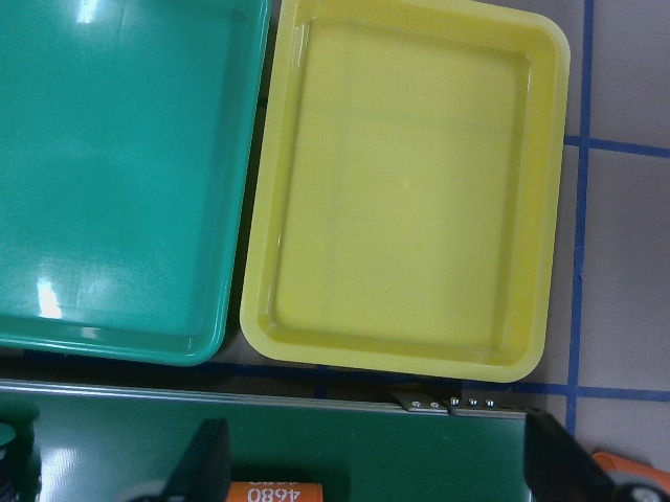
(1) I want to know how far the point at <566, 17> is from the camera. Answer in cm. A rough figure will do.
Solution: 47
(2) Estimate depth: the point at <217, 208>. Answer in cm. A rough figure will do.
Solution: 42
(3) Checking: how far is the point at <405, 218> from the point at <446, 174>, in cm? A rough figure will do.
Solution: 6
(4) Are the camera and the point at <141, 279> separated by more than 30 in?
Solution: No
